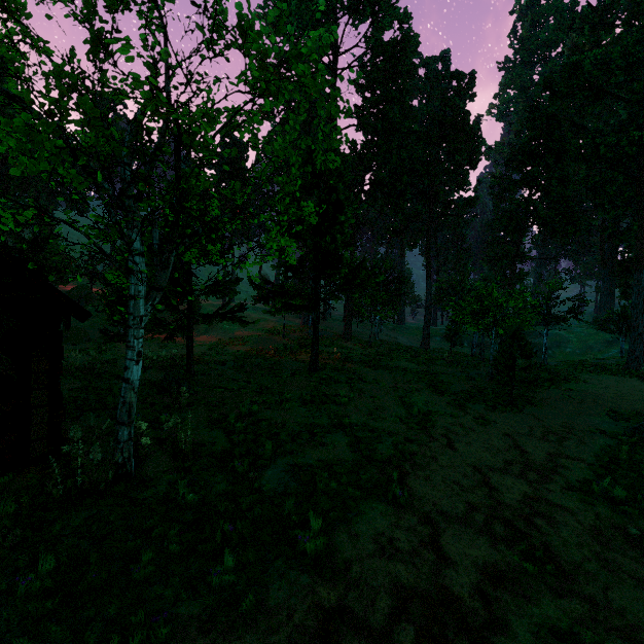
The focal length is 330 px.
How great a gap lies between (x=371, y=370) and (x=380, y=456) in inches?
362

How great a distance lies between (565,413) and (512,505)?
8.66 meters

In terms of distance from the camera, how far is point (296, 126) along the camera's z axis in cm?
559

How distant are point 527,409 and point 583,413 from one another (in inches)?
86.7

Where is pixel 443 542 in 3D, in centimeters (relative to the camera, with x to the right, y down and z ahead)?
(219, 397, 591)

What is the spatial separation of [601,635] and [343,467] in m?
4.93

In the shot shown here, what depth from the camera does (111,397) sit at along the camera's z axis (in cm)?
1140

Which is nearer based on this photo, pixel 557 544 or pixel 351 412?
pixel 557 544

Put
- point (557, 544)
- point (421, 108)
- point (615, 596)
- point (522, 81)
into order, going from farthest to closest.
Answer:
1. point (522, 81)
2. point (421, 108)
3. point (557, 544)
4. point (615, 596)

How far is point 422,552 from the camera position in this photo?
5.62 meters

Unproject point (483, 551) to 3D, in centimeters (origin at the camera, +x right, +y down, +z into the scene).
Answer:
(281, 402, 576)

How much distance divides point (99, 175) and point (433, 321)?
204 ft

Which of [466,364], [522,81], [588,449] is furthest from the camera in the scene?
[522,81]

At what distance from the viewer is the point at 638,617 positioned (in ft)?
16.4

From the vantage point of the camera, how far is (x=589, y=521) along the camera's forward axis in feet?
22.9

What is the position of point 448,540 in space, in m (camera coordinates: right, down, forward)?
(2.29, 3.97, 5.98)

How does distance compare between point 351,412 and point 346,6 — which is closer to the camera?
point 351,412

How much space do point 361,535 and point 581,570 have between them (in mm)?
3910

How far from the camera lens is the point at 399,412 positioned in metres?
12.7

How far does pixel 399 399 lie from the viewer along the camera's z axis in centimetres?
1386

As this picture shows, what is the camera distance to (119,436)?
6.93 meters

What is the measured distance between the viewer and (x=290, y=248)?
988 cm

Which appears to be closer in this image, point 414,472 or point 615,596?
point 615,596
